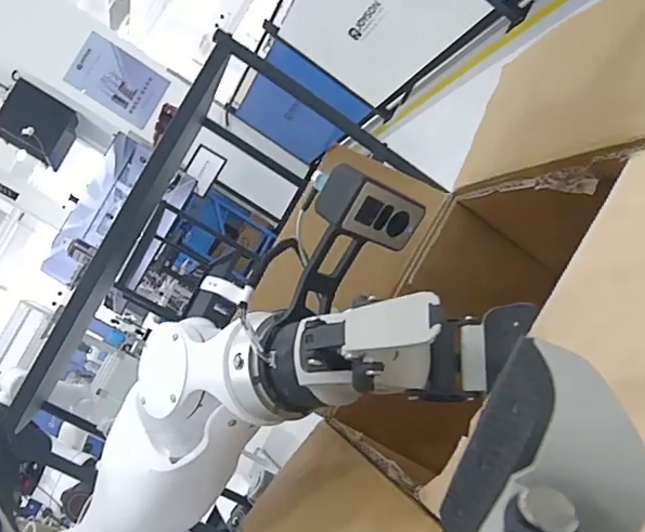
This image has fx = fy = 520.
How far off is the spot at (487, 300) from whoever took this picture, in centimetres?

The depth is 50.4 centimetres.

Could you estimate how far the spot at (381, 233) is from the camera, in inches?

I'd estimate 13.4 inches.

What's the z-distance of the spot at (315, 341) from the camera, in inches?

Somewhere near 10.8 inches.

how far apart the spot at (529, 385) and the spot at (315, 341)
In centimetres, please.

Close to 18.8 centimetres.

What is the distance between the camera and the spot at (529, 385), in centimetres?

The depth is 9.2 centimetres.

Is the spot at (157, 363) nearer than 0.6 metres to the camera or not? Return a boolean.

True

